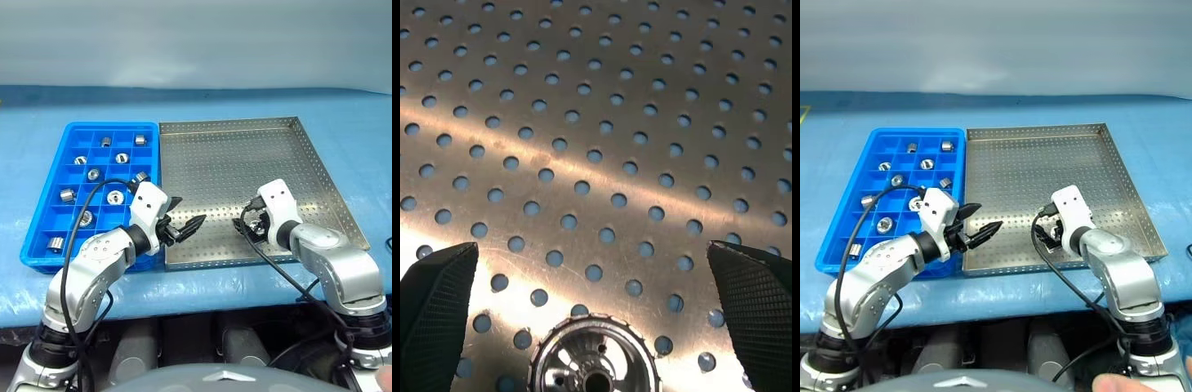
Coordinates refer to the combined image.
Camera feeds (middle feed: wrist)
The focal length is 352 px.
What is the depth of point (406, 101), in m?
0.163
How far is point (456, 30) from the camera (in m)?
0.179
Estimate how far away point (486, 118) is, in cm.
16.1
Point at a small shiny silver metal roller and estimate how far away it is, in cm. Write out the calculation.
Position in the image: (594, 380)
Endpoints: (529, 369), (656, 370)
Apparent size = sqrt((656 - 529)^2 + (370 - 369)^2) = 127 px
Actual size: about 3.8 cm
Depth = focal length * actual size / apparent size = 352 * 3.8 / 127 = 10.5 cm
